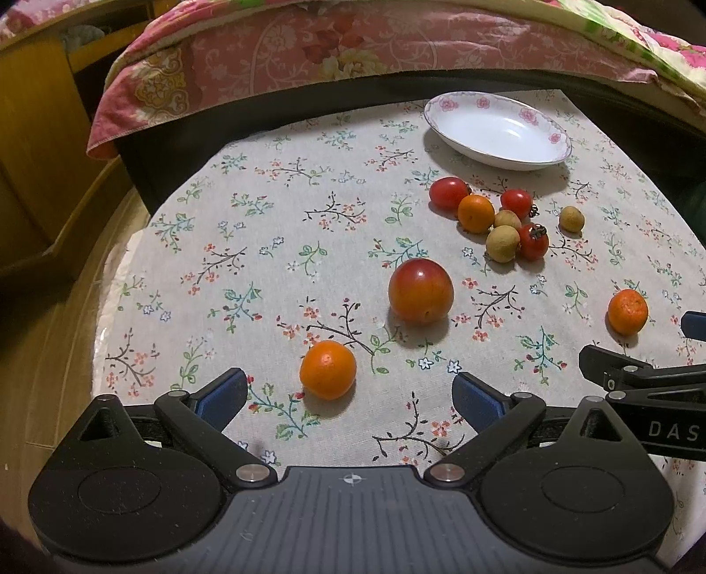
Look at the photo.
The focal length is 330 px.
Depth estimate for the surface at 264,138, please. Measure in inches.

14.7

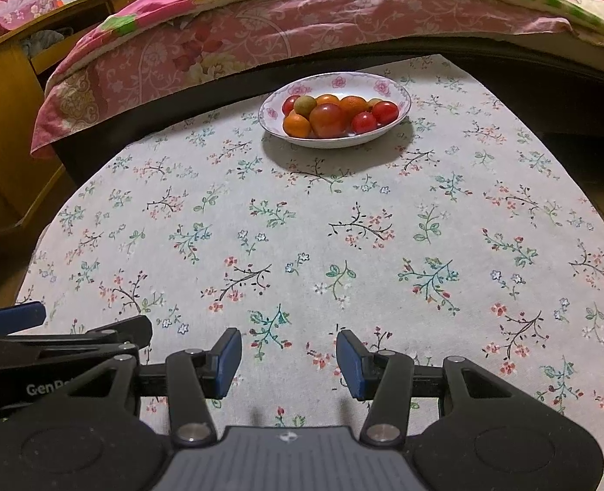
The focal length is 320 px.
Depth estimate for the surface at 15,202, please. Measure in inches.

25.2

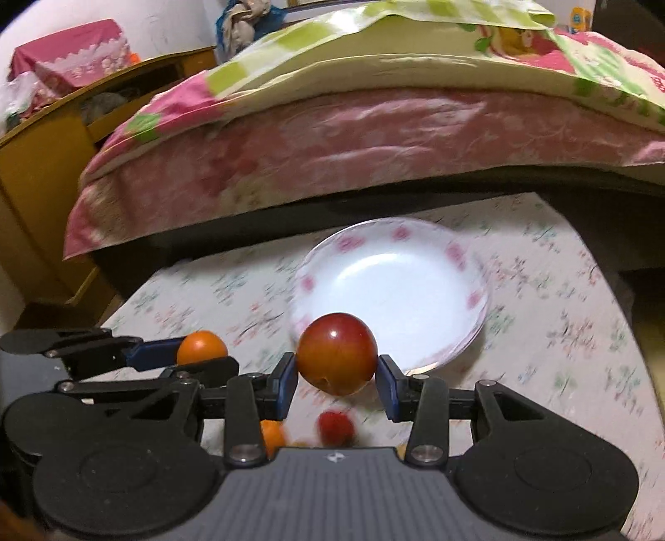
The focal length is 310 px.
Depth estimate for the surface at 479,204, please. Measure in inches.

12.8

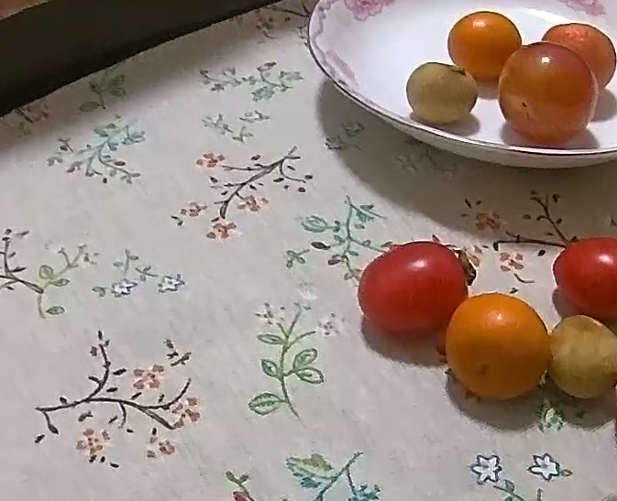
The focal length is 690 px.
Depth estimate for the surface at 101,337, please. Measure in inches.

9.1

